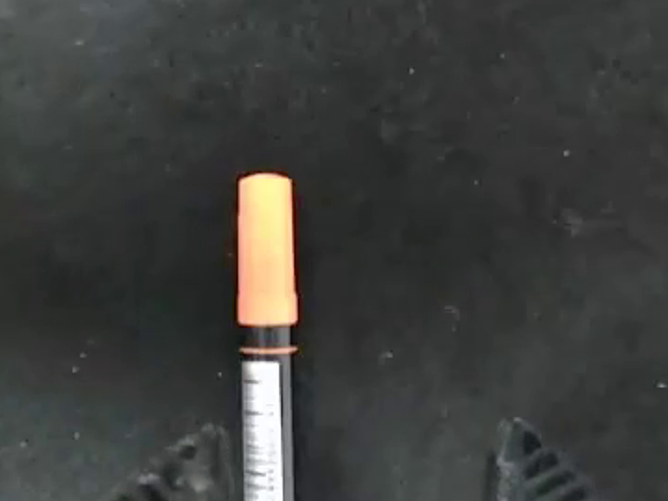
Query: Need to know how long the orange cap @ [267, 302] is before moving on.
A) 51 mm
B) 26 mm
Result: B
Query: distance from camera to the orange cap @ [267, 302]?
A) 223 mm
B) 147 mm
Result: B
